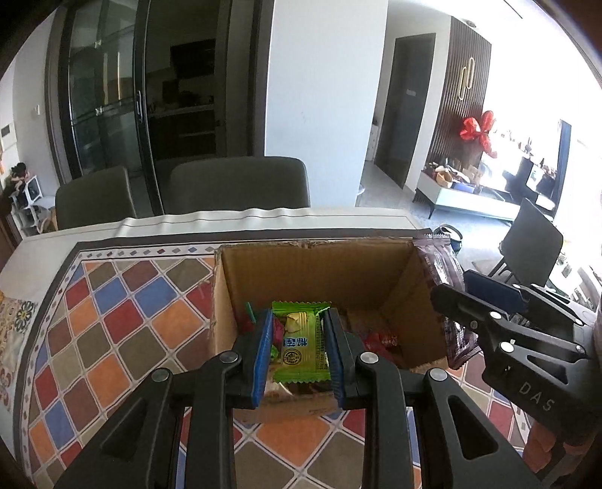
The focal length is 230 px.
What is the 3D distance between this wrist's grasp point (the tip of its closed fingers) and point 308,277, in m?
0.132

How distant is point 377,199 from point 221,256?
7.779 ft

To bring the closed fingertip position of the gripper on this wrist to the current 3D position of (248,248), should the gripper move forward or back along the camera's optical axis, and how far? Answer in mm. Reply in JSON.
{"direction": "forward", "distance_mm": 91}

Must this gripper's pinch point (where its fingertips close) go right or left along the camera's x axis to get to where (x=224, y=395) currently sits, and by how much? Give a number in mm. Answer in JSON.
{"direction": "left", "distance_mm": 23}

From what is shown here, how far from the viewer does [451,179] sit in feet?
5.935

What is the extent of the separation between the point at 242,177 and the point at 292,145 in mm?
745

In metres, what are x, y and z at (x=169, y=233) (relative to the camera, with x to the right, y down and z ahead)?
(-0.294, -0.051, 0.469)

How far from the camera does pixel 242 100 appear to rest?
1.087 meters

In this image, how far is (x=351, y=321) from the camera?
0.324m

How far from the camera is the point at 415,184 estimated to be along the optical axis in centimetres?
233.5

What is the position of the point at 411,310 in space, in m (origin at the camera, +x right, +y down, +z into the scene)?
(0.151, 0.072, 0.275)

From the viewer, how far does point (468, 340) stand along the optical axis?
0.133 metres

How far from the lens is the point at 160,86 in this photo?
2.170 m

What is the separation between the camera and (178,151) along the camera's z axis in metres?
2.680

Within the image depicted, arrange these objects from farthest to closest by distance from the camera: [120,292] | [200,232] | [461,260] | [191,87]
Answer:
[191,87] → [461,260] → [200,232] → [120,292]

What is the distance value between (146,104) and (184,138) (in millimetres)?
1928

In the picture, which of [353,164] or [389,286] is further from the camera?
[353,164]

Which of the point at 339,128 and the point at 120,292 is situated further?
the point at 339,128

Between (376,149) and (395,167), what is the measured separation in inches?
20.32

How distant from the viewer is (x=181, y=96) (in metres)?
2.369

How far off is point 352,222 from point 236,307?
376 millimetres

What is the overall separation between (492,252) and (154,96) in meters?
4.725

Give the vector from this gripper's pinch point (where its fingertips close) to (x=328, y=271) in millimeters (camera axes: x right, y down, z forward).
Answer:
(34, -17, 129)

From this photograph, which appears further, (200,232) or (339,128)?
(339,128)

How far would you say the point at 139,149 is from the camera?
1.062 metres

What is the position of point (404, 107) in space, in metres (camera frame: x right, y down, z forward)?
(1.449, -2.019, 2.433)

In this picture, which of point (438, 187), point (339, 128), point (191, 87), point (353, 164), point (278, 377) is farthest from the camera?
point (191, 87)
